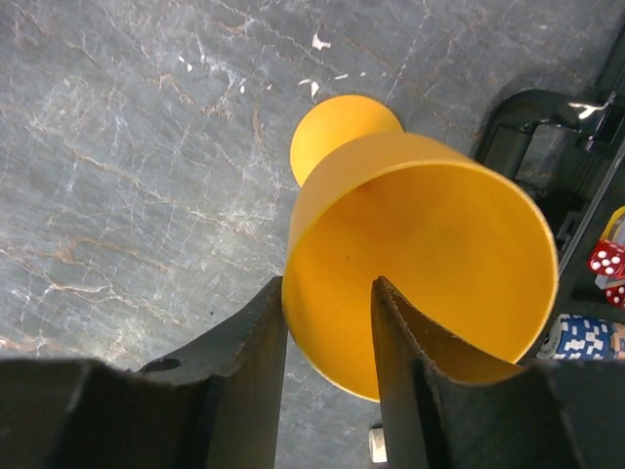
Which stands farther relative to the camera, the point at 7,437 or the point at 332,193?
the point at 332,193

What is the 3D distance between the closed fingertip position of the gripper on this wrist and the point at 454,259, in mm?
56

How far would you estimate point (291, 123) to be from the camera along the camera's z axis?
260mm

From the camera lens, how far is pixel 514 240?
0.444ft

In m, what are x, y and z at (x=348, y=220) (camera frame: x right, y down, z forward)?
(0.018, -0.007, 0.208)

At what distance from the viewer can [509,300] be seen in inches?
5.52

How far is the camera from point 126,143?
260 millimetres

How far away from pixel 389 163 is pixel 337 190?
0.015 metres

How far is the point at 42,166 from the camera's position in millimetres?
264

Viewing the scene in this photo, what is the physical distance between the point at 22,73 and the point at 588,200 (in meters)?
0.331

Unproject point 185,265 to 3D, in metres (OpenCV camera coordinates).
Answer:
(-0.088, 0.021, 0.298)

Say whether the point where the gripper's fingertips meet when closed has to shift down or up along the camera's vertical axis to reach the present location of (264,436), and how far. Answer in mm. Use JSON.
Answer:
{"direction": "down", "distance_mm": 29}

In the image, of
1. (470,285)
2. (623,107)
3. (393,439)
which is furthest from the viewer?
(623,107)

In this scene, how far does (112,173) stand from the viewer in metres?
0.268

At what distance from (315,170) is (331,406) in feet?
0.897

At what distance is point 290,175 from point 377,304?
0.166 metres

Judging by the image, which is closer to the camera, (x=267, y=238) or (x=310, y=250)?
(x=310, y=250)

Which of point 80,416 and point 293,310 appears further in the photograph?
point 293,310

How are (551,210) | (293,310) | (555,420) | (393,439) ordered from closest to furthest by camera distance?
(555,420) → (393,439) → (293,310) → (551,210)

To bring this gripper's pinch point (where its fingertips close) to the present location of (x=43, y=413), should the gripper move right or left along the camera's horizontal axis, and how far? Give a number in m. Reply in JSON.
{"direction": "left", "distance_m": 0.027}

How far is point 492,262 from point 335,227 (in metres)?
0.076

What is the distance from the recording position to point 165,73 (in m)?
0.245

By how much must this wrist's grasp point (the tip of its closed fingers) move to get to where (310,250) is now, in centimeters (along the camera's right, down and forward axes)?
(-0.7, -1.1, 2.5)

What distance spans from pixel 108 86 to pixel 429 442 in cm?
25.6

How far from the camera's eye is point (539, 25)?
24.3 cm

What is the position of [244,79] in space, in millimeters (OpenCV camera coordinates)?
(-39, -90, 249)

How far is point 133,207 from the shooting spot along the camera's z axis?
0.911 feet
